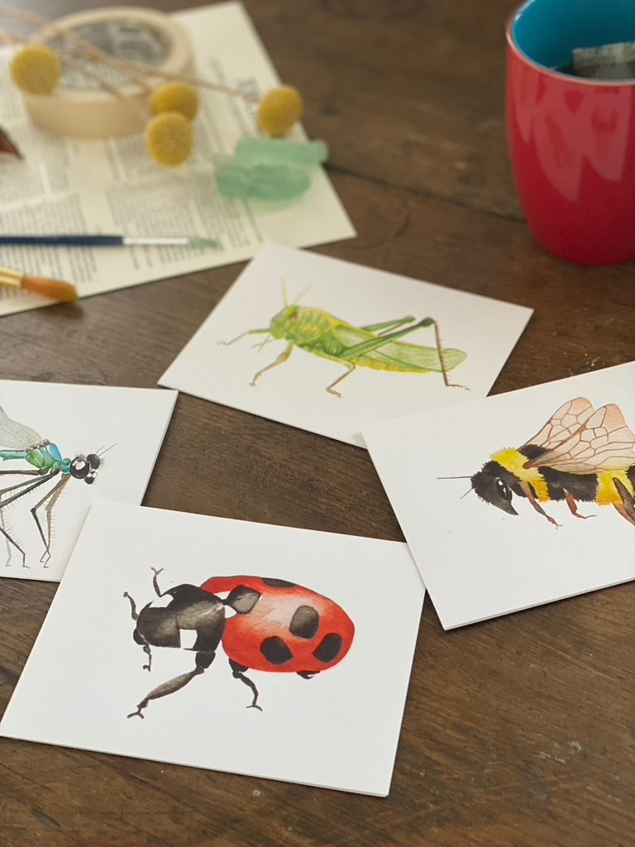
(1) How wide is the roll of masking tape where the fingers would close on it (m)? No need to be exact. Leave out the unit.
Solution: 0.09
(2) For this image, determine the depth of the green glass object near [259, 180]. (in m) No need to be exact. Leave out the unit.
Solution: 0.74
